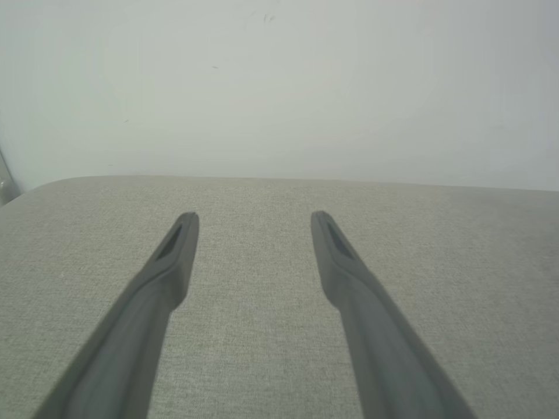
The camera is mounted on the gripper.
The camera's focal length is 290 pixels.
closest to lens, the spot at (279, 61) or the spot at (69, 241) = the spot at (69, 241)
farther one between the spot at (284, 28) and the spot at (297, 293) = the spot at (284, 28)
the spot at (381, 366) compared to the spot at (54, 295), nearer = the spot at (381, 366)
the spot at (421, 125) depth = 64.1 centimeters
Distance (the spot at (279, 61), the spot at (381, 366)) = 60.8 centimeters
